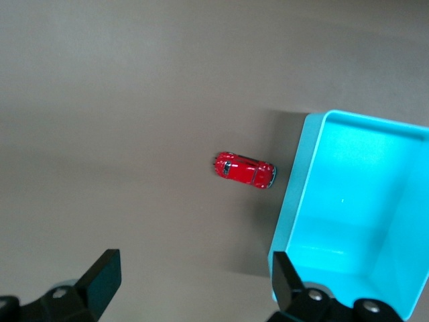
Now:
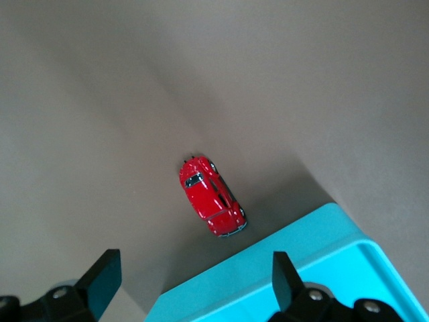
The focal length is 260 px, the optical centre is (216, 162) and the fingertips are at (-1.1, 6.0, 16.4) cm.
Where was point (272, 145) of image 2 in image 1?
[250, 114]
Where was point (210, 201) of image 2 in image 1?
[246, 170]
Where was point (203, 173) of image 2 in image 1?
[228, 160]
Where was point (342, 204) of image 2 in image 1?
[314, 110]
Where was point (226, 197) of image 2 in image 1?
[252, 161]
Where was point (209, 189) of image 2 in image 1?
[239, 164]
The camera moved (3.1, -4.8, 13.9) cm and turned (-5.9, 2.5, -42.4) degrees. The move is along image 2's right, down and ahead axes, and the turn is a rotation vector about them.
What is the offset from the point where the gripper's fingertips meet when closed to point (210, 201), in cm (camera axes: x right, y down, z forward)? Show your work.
In image 1: (246, 170)
Lens distortion: small
Corrected for the turn = (246, 170) rotated by (5.9, -2.5, 42.4) degrees = (232, 160)
Disparity in y = 160 - 201 = -41 px
Pixels from centre = 160 - 162 = -2 px
Depth = (focal length · move down - pixels from centre · move ahead) / disparity = (260 · (-4.8) - (-2) · 13.9) / (-41) = (-1248 - (-27.8)) / (-41) = -1220.2 / (-41) = 29.8 cm
Right of the camera = (x - centre x) · depth / focal length = (210 - 216) · 29.8 / 260 = -0.7 cm
Down from the camera = (y - centre y) · depth / focal length = (201 - 162) · 29.8 / 260 = 4.5 cm
Offset = (right, down, depth) - fingertips = (-0.7, 4.5, 29.8) - (-1.1, 6.0, 16.4) = (0.4, -1.5, 13.4) cm
If I closed now, would that point be between the fingertips? no
